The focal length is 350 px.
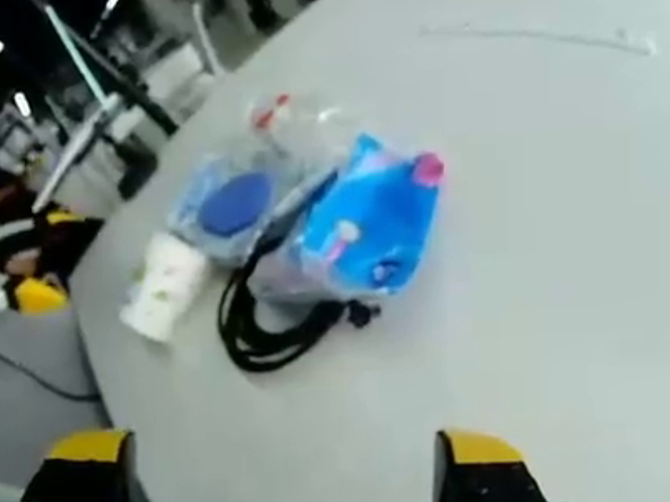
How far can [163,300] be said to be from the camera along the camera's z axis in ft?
0.85

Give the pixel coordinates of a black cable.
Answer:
[275, 328]

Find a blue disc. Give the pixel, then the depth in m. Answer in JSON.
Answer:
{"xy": [233, 201], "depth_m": 0.324}

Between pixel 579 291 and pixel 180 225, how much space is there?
377 mm

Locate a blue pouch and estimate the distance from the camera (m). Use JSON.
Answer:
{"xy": [368, 228], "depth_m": 0.216}

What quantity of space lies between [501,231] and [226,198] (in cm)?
25.3

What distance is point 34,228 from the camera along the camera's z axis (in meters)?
0.29

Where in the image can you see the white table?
(591, 270)

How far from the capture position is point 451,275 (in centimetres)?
20.1

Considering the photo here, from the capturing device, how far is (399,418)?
166 mm

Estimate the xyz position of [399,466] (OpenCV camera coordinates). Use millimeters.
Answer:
(37, 106, 151)

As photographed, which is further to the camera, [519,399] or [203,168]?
[203,168]

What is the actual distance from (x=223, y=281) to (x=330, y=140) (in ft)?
0.50

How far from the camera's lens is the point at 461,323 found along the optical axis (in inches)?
7.14

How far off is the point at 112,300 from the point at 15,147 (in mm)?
4011

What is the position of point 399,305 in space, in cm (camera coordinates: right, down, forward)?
(3.9, 3.1, 20.5)

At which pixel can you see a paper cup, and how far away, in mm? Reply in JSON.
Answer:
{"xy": [162, 286], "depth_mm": 258}

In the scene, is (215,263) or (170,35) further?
(170,35)

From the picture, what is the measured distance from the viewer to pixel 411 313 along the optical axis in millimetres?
199

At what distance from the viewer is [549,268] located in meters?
0.17

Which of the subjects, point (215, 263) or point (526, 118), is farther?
point (215, 263)

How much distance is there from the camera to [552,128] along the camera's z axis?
220mm
